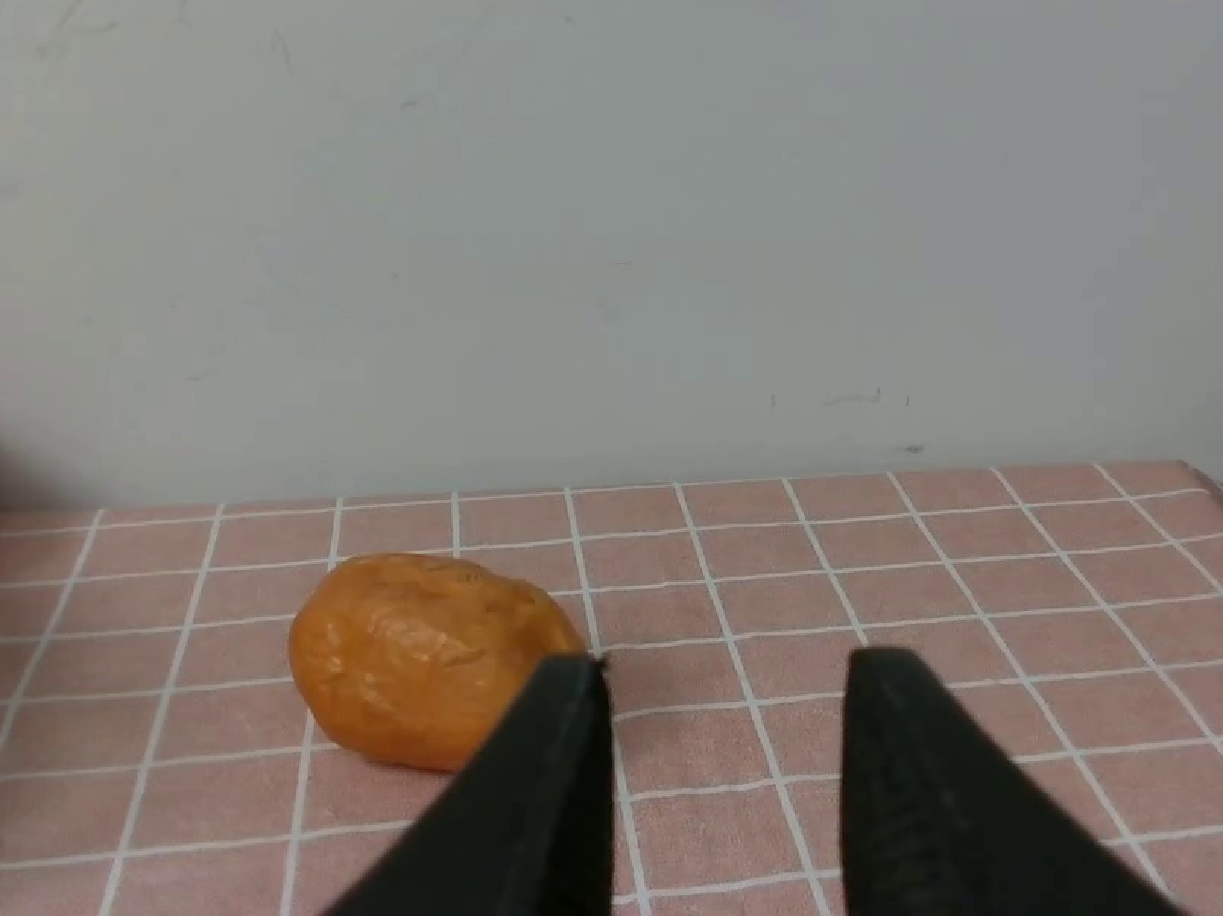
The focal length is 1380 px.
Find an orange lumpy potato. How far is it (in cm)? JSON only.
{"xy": [423, 632], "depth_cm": 41.1}
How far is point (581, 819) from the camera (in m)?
0.09
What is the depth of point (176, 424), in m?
0.59
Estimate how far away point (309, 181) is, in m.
0.55
